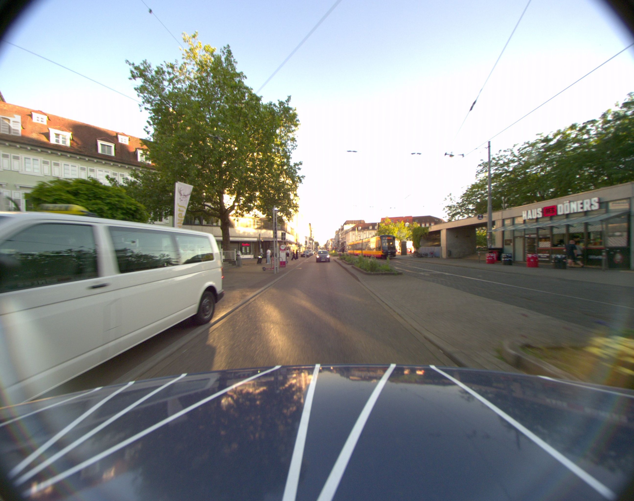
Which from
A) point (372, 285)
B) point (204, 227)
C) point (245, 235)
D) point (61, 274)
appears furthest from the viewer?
point (245, 235)

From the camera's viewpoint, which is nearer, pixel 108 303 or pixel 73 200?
pixel 108 303

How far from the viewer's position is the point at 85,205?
7.47 meters

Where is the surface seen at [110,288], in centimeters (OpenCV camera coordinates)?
(-236, 40, 253)

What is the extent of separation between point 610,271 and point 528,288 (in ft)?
30.1

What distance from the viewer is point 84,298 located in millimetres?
2295

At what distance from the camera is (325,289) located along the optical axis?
904 cm

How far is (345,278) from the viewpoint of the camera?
12282 millimetres

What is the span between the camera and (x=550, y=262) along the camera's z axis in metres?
16.2

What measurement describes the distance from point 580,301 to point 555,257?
32.7 feet

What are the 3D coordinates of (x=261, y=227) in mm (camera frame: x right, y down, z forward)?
(-10703, -4821, 41726)

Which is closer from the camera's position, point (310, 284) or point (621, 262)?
point (310, 284)

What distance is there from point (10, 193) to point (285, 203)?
80.5ft

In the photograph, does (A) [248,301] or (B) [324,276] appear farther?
(B) [324,276]

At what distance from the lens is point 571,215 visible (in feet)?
48.4

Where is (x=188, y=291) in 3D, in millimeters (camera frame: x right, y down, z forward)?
(-2333, 692, 3999)

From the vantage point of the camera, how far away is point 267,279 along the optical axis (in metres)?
12.3

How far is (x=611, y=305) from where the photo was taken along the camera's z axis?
568 cm

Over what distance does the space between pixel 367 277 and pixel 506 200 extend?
25.8m

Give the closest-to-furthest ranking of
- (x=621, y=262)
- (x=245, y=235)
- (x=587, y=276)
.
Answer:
1. (x=587, y=276)
2. (x=621, y=262)
3. (x=245, y=235)

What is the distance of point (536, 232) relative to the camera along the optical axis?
56.6ft

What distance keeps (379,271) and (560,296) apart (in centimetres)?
665

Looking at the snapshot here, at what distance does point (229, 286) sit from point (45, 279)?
26.3ft
